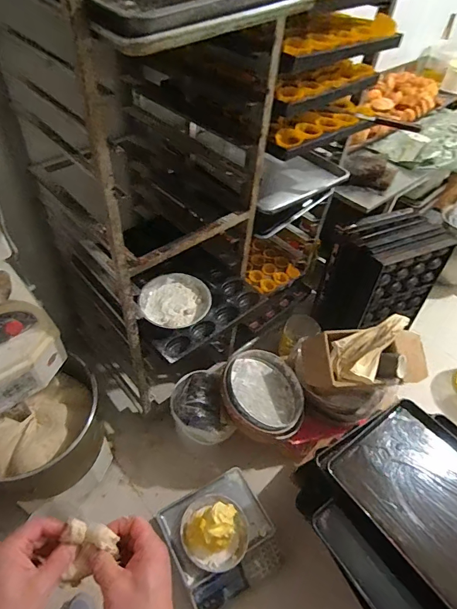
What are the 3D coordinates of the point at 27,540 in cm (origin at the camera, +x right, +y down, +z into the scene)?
(-22.0, 25.9, 39.0)

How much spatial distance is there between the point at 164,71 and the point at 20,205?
67.6cm

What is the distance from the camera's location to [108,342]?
1680 millimetres

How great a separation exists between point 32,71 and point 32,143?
0.648 feet

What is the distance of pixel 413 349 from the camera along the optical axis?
138.4 centimetres

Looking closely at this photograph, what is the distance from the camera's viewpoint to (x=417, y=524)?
3.555 feet

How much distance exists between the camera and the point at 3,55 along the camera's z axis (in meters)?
1.001

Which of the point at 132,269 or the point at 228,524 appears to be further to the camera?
the point at 228,524

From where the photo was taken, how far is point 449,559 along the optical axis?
3.408ft

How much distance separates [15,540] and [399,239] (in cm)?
167.5

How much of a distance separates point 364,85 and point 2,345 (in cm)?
122.2

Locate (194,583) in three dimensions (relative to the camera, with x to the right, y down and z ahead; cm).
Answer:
(-10.9, 88.1, 116.5)

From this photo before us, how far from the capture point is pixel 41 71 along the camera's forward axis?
3.586ft

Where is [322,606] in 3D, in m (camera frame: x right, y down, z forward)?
(0.310, 1.013, 1.274)

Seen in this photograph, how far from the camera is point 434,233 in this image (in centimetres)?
166.7

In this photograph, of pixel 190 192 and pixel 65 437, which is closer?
pixel 65 437

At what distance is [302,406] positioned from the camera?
1412 millimetres

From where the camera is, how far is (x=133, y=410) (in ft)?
5.473

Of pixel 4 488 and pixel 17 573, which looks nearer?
pixel 17 573

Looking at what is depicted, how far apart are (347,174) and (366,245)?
0.422m

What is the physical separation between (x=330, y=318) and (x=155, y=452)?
103.1 centimetres

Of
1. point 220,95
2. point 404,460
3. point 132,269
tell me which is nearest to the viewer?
point 132,269

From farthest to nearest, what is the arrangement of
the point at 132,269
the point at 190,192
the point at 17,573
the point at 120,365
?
the point at 120,365 → the point at 190,192 → the point at 132,269 → the point at 17,573
